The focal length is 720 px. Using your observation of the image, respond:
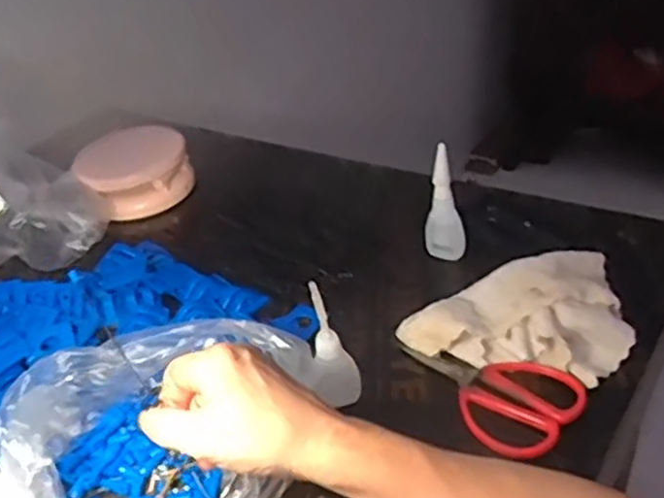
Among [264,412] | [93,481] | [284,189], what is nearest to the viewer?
[264,412]

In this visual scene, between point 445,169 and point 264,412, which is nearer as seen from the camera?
point 264,412

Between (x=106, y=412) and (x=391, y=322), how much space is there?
0.777 ft

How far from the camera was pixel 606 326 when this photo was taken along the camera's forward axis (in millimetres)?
518

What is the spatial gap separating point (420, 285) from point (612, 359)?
0.587ft

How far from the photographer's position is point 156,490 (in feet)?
1.570

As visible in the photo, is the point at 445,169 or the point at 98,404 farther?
the point at 445,169

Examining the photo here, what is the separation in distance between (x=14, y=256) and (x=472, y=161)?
5.557 feet

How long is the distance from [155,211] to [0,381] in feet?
0.829

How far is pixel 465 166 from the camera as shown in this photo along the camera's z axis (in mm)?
2251

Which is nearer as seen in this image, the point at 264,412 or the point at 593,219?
the point at 264,412

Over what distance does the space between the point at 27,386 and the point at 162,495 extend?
0.117 metres

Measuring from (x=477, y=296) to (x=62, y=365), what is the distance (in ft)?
1.030

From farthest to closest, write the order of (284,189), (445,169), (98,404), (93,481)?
(284,189) > (445,169) > (98,404) > (93,481)

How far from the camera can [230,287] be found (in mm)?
648

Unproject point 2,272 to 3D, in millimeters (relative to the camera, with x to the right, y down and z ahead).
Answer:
(-332, 25, 743)

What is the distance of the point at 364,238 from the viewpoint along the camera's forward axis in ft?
2.276

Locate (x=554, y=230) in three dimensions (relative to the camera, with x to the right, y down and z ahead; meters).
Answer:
(0.193, -0.015, 0.625)

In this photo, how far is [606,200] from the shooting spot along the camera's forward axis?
2.156 metres

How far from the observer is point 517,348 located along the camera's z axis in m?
0.527

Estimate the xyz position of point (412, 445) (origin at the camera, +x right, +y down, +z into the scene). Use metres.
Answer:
(0.044, 0.107, 0.385)

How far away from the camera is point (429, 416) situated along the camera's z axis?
509 mm

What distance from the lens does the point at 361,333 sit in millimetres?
594
